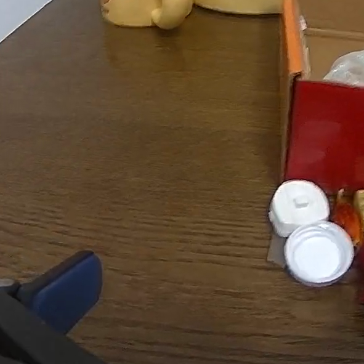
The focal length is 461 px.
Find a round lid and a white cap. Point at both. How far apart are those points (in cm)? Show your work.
Round lid: pixel (318, 253), depth ~ 19.9 cm
White cap: pixel (298, 207), depth ~ 21.9 cm
Difference across the image ~ 2.0 cm
Depth difference = 21.9 - 19.9 = 2.0 cm
Distance = sqrt(difference across the image**2 + depth difference**2) = sqrt(2.0**2 + 2.0**2) = 2.8 cm
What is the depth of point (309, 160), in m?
0.230
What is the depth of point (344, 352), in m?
0.174
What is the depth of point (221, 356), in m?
0.172
